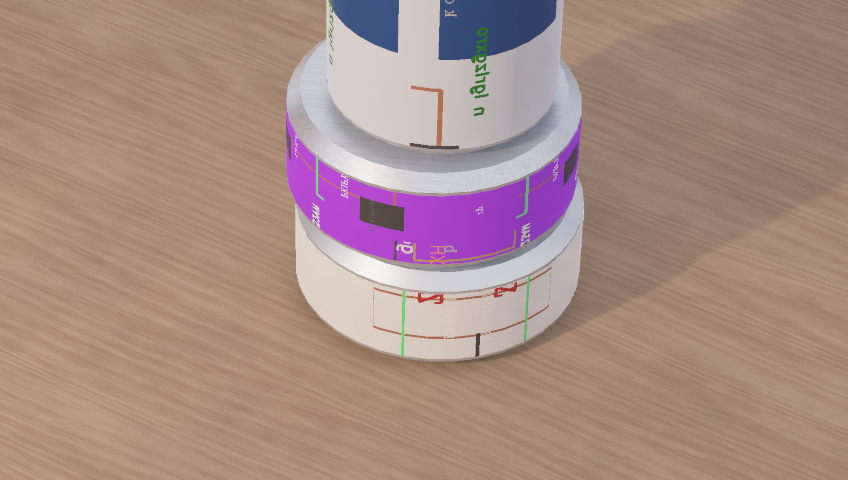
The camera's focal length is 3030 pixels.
Could you estimate how far the surface at (369, 114) is from the camera?
84.1 cm.
Along the viewing direction, how far away is the surface at (636, 19)?
101.4 cm.
Estimate the real-world distance between the surface at (783, 385) and the surface at (330, 434).
13.3 cm.
